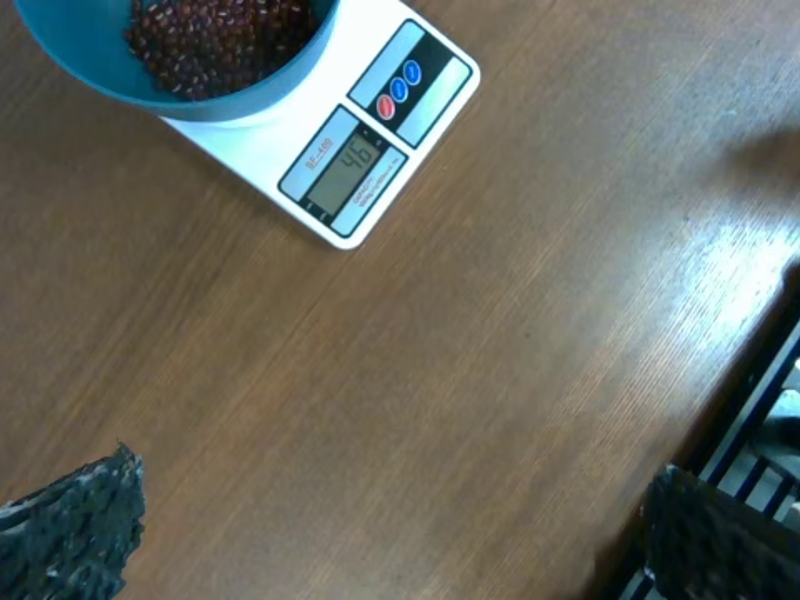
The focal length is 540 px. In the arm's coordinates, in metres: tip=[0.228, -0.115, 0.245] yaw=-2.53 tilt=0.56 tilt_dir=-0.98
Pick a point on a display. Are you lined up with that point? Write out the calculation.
Display: at (352, 165)
Going straight down, the gripper lands at: (394, 393)
Error right in the picture ~ -0.029 m
Error up in the picture ~ 0.144 m
Picture right, in the arm's axes = (cos(yaw), sin(yaw)) = (cos(-2.53), sin(-2.53)) = (-0.819, -0.574)
Picture up, in the arm's axes = (-sin(yaw), cos(yaw)) = (0.574, -0.819)
Move = error right * picture right + error up * picture up = -0.029 * (-0.819, -0.574) + 0.144 * (0.574, -0.819) = (0.106, -0.101) m
New position = tip + move = (0.228, -0.115) + (0.106, -0.101) = (0.334, -0.216) m
Length of the move = sqrt(0.106**2 + (-0.101)**2) = 0.146 m
Lined up (within 0.02 m)? 0.146 >= 0.02, so no
